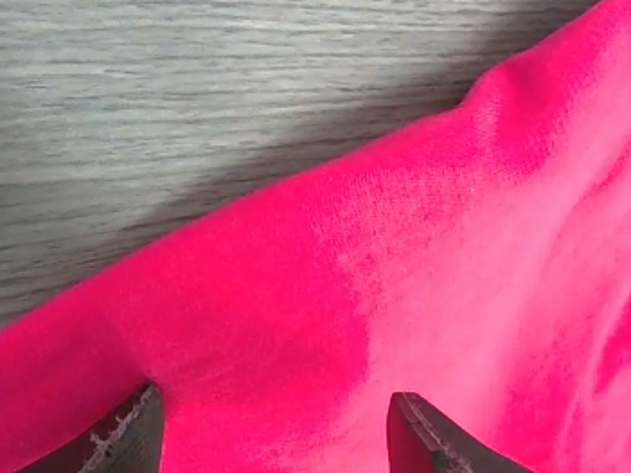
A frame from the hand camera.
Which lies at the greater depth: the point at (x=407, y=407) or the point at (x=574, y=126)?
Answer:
point at (x=574, y=126)
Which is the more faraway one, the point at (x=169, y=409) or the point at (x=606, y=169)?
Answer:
point at (x=606, y=169)
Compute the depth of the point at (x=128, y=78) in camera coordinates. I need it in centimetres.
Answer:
12.6
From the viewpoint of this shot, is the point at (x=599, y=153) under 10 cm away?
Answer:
no
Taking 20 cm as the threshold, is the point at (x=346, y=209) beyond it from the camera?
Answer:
no
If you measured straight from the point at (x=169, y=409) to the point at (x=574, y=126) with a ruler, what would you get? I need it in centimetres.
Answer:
11.7
